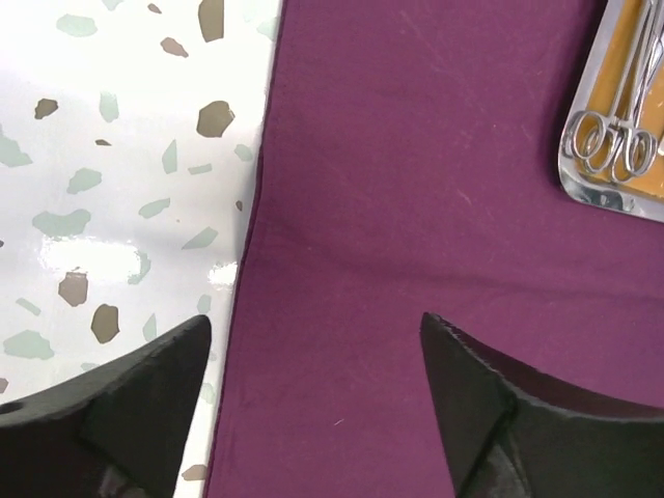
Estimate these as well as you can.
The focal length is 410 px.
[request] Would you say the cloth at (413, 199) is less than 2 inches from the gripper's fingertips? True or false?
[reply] False
